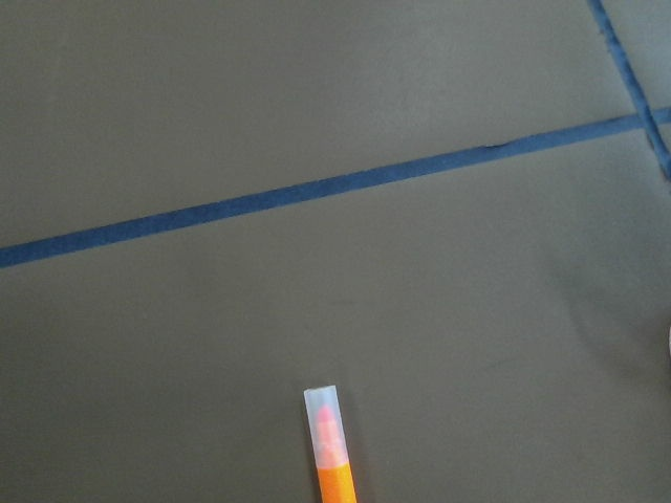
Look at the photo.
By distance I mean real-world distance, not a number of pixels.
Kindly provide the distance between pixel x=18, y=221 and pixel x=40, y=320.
roughly 52 mm

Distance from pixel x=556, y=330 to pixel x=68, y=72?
Best guess: 301 mm.

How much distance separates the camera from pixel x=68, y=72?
That's 266 mm.

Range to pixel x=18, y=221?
I'd say 247 mm.

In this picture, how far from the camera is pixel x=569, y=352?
Around 262 mm.

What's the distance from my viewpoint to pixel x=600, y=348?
Pixel x=600, y=348 sits about 264 mm away.

